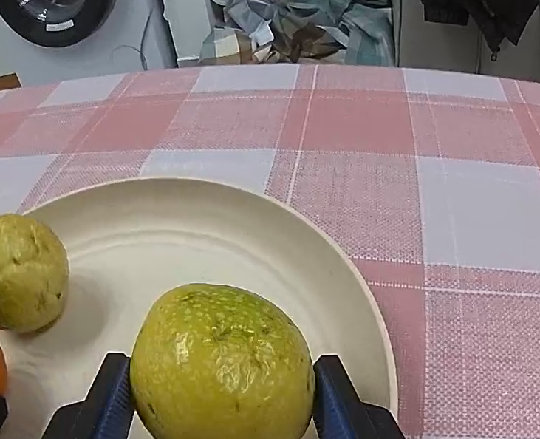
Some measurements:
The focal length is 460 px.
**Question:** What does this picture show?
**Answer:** A gripper is holding a round yellow-green fruit over a cream plate on a checked tablecloth, with another similar fruit at the left edge.

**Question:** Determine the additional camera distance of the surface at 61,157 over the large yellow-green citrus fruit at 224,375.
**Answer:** The extra depth of the surface at 61,157 over the large yellow-green citrus fruit at 224,375 is 0.167 metres.

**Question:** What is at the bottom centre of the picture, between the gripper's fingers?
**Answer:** It is a round, yellow-green fruit.

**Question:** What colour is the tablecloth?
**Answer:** Pink and white

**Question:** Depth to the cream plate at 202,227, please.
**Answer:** The depth at the cream plate at 202,227 is 0.190 metres.

